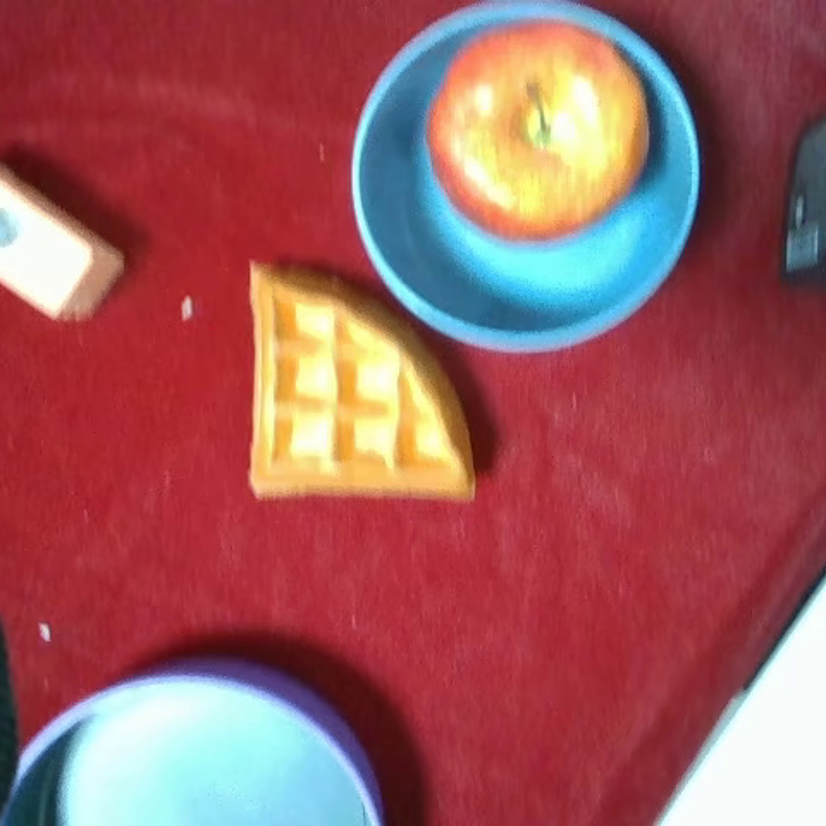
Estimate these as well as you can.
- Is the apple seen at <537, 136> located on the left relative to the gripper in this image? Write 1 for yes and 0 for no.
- 0
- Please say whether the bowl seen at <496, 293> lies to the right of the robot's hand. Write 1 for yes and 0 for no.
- 1
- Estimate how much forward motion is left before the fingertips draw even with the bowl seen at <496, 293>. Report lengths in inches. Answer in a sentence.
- In the gripper's forward direction, the gap from the tips to the bowl seen at <496, 293> measures 11.0 inches.
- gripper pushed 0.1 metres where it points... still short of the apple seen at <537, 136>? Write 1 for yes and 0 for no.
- 1
